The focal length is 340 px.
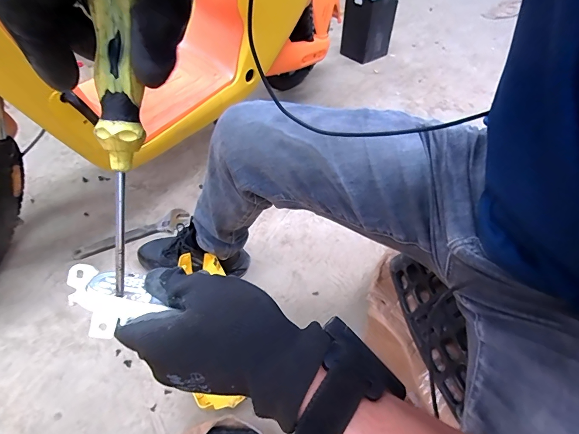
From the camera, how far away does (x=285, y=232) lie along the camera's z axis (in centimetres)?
94.8

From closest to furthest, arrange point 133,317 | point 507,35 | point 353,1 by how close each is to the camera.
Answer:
1. point 133,317
2. point 353,1
3. point 507,35

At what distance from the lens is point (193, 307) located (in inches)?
8.37

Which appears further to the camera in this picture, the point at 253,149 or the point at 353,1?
the point at 353,1

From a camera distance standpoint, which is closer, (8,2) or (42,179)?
(8,2)

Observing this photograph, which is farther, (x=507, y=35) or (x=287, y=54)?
(x=507, y=35)

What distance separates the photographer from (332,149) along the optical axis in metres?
0.43

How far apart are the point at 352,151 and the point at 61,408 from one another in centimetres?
70.9

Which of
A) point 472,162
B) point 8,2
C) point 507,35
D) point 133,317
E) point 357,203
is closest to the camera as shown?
point 8,2

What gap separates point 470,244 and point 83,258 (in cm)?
89.2

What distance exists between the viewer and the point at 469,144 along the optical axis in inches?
16.14

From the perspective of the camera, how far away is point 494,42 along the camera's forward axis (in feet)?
5.58

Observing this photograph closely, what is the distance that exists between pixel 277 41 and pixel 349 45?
2.213ft

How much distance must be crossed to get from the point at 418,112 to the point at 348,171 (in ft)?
3.38

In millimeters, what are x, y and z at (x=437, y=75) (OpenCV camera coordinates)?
(677, -649, 1565)

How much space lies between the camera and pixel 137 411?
644 millimetres

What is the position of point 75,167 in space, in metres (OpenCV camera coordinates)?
(-0.724, -0.166, 1.156)

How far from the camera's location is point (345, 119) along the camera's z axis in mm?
444

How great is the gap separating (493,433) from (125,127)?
33.2cm

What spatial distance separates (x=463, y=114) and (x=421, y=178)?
3.449ft

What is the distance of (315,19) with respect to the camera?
1.19 metres

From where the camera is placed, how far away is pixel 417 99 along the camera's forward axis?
54.33 inches

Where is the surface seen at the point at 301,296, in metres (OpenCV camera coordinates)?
(0.028, 0.186, 0.806)
